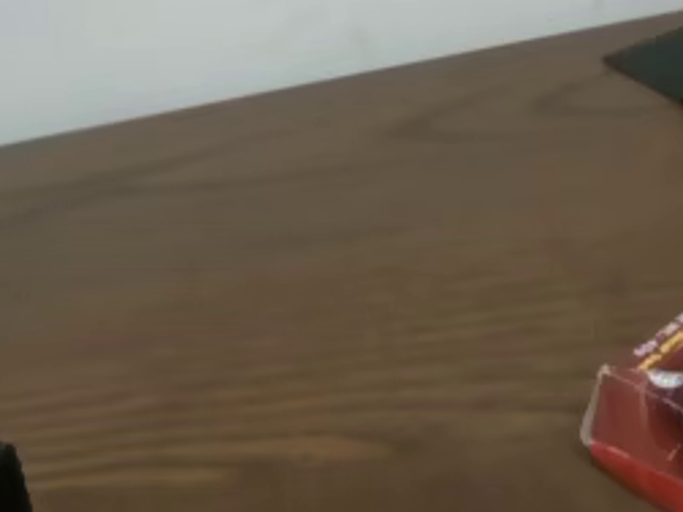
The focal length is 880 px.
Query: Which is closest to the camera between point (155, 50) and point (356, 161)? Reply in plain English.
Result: Closer: point (356, 161)
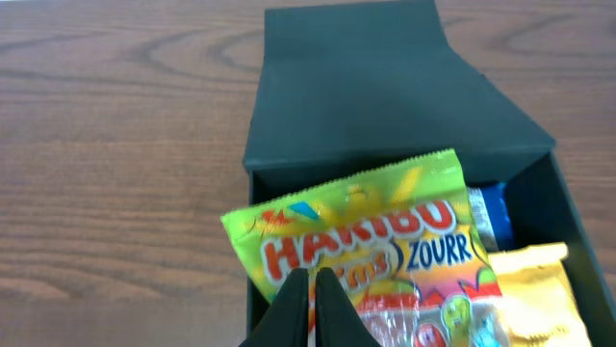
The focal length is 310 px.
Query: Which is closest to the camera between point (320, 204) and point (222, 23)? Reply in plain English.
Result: Closer: point (320, 204)
